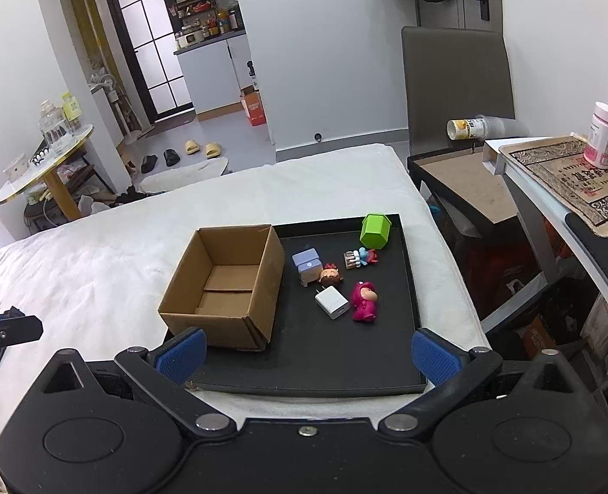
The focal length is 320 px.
Judging by eye, the point at (98, 223) is 0.84 m from the camera.
The depth of the point at (321, 293) is 0.48 m.
Seen from the camera, the point at (327, 50) lies at a depth of 1.37 m.
Of the point at (339, 466) and the point at (374, 48), the more distant from the viewpoint is the point at (374, 48).
The distance separating the point at (286, 71) and the point at (374, 48) is roughly 0.46 m.
The distance separating the point at (331, 138) and the point at (321, 293) is roughly 1.41 m.
In this photo, of the point at (286, 71) and the point at (331, 138), the one closer to the camera is the point at (286, 71).
The actual distance between the point at (327, 50) and the point at (98, 223) is close to 1.28 m.
